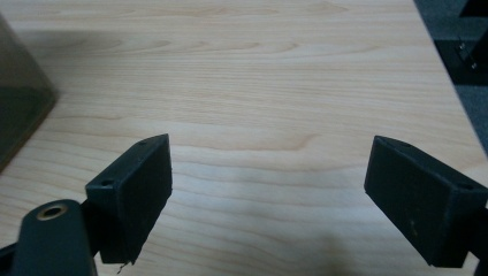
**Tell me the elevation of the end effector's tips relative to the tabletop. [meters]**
About 0.033 m.

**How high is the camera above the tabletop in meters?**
About 0.127 m.

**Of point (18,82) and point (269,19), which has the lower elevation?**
Point (269,19).

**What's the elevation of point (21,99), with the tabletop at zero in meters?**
About 0.015 m.

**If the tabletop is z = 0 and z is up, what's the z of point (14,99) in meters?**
About 0.018 m.

